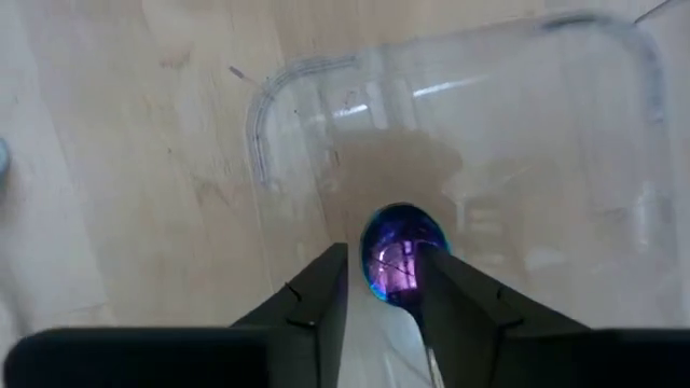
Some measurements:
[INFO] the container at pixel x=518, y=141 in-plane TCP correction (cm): right by 5.0; up by 3.0
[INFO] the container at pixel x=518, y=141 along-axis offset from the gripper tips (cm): 2.7
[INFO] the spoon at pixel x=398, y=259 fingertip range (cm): 0.8
